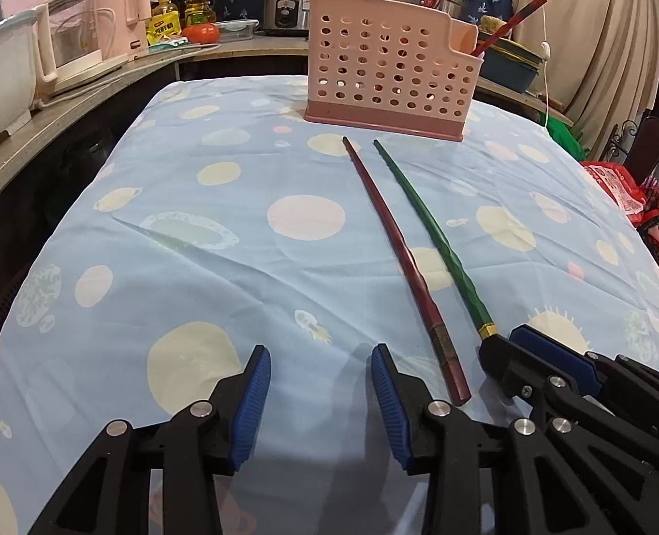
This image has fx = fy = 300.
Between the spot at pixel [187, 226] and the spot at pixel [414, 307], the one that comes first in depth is the spot at pixel [414, 307].
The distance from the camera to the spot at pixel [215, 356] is 12.1 cm.
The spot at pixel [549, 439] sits 5.6 cm from the camera.
